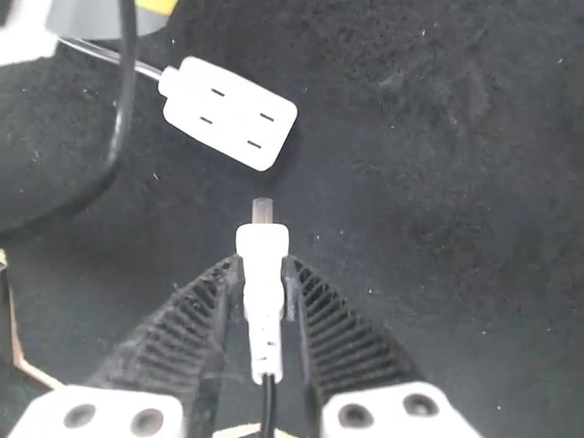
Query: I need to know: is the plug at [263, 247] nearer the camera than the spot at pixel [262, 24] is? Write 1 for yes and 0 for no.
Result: 1
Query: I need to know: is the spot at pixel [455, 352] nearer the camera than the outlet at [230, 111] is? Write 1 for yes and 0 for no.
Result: 0
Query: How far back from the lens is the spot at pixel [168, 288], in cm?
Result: About 20.5 cm
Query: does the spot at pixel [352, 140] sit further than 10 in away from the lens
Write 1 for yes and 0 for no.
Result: 0
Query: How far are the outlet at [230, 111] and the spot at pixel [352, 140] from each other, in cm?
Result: About 5.5 cm
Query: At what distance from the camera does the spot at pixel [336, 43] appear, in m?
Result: About 0.173 m
